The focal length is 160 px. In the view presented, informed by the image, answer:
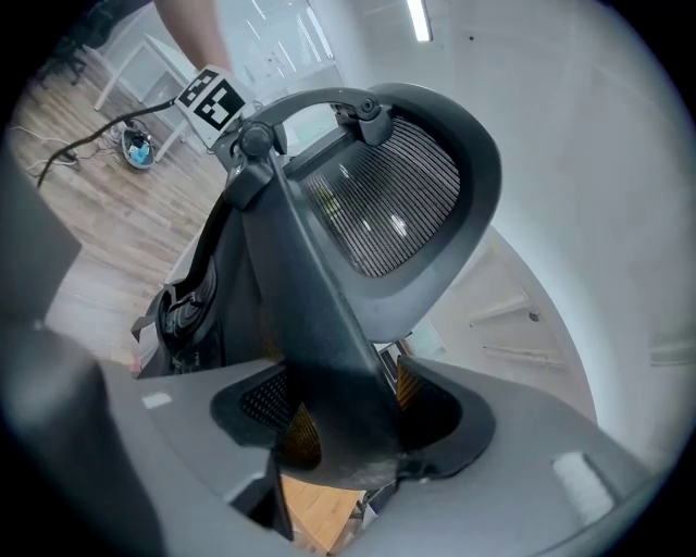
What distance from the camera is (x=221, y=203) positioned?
294mm

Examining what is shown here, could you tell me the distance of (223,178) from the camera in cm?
202.8
